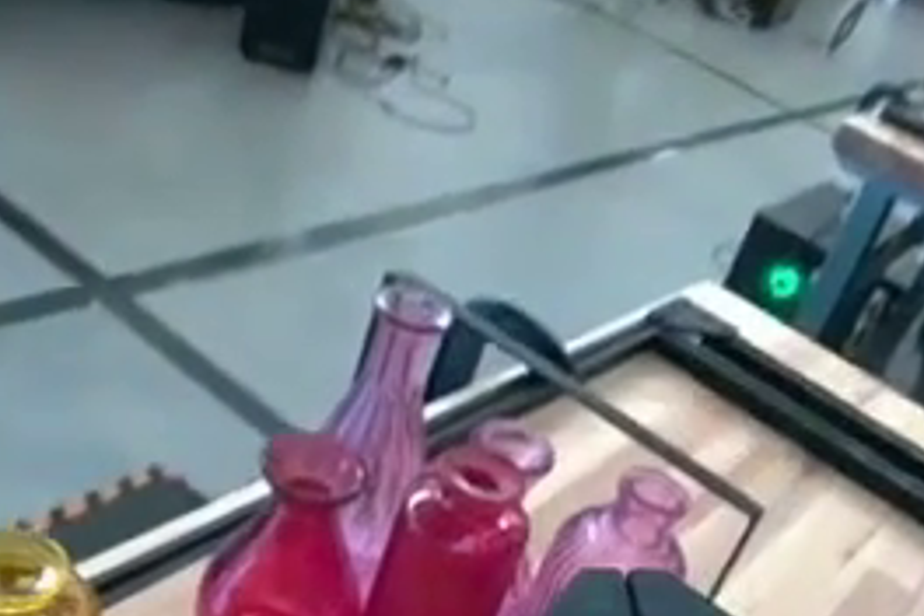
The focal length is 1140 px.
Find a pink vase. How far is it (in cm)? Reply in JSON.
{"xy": [372, 425], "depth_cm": 49.2}
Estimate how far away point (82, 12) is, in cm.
342.0
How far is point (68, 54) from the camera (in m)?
3.136
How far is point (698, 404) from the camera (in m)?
0.886
